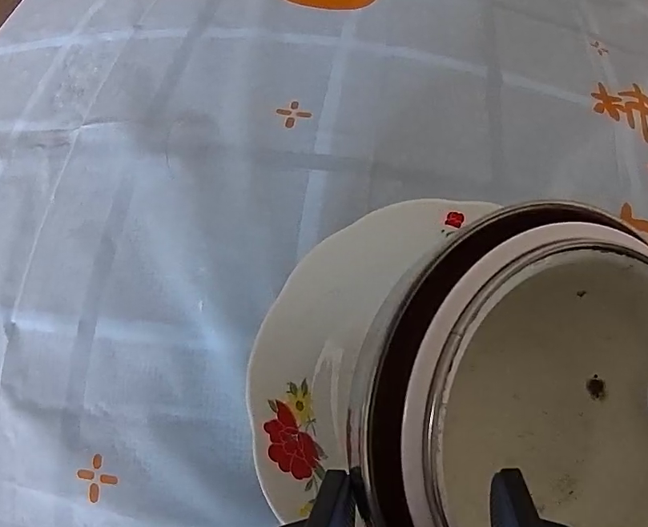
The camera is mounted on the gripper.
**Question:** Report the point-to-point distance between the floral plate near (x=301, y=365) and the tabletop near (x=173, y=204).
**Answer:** Around 12.3 cm

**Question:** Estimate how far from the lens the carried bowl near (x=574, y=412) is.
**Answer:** Around 14.4 cm

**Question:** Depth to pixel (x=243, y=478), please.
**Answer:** Around 19.7 cm

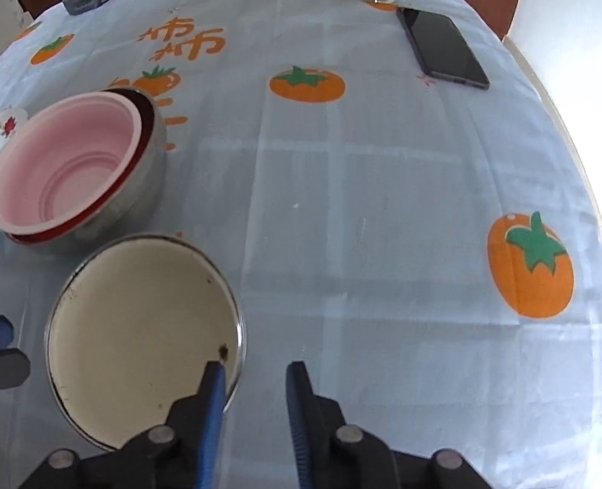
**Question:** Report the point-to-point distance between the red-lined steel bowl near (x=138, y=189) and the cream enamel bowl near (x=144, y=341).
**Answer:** Around 8.9 cm

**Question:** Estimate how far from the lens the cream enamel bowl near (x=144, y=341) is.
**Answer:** Around 17.3 cm

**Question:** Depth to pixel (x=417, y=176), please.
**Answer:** Around 22.4 cm

